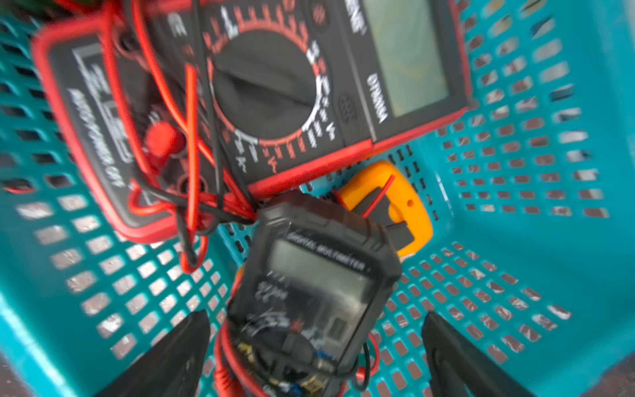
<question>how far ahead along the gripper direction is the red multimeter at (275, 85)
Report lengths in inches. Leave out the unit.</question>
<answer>1.6</answer>
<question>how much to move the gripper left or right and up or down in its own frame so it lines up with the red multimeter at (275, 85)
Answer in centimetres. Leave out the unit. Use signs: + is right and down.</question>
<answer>(-1.7, -8.4)</answer>
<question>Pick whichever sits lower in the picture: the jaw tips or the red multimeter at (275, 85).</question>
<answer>the jaw tips</answer>
